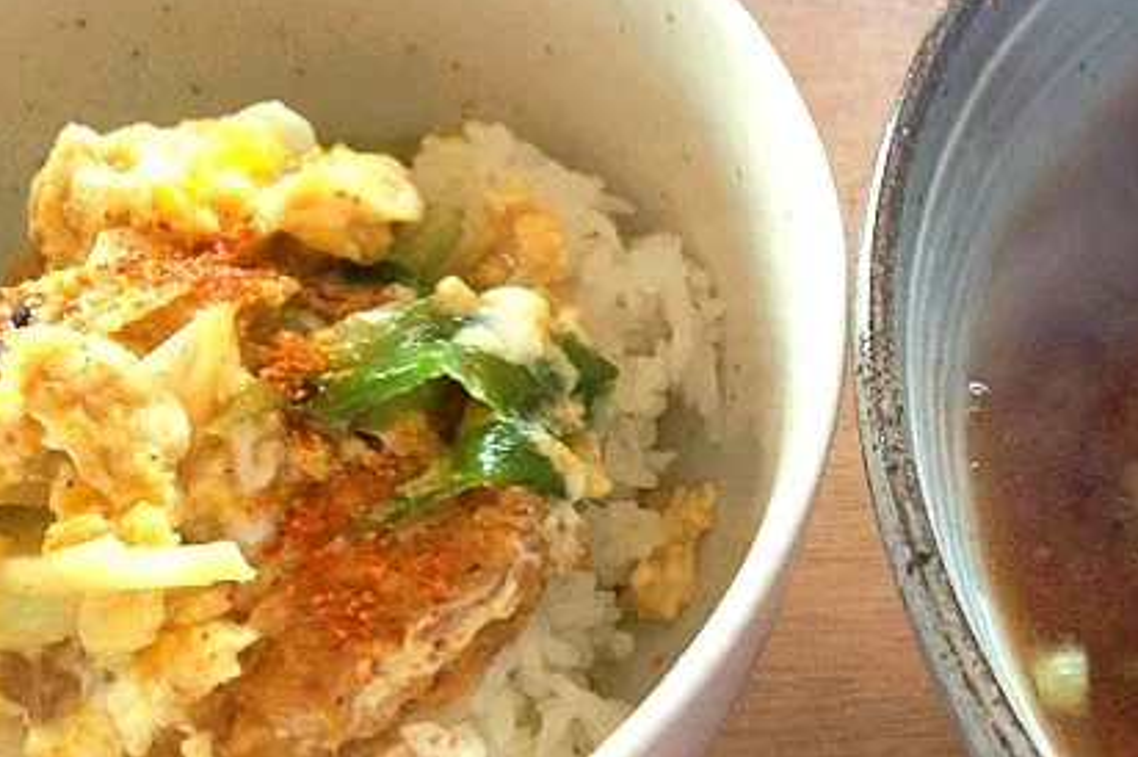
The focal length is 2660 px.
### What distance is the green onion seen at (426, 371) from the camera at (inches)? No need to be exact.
13 in

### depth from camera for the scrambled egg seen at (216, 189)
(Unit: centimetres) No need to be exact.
33 cm

